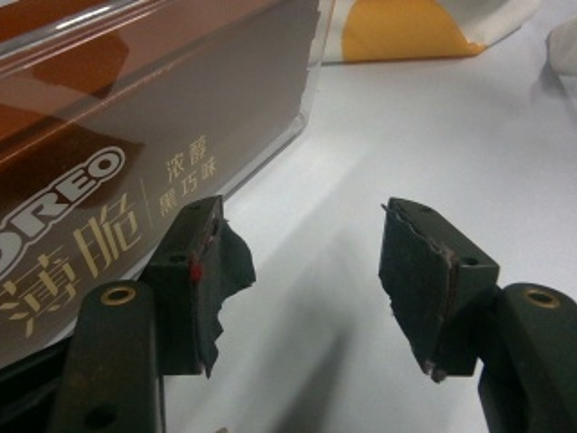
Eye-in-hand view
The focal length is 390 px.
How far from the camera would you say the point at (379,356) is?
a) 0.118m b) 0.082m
a) 0.118m

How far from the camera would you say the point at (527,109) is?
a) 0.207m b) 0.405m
a) 0.207m

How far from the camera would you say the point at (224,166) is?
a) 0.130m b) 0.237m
a) 0.130m

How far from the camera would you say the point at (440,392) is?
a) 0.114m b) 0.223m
a) 0.114m

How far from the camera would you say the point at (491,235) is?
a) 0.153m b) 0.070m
a) 0.153m

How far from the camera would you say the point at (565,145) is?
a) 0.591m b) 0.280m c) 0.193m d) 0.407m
c) 0.193m

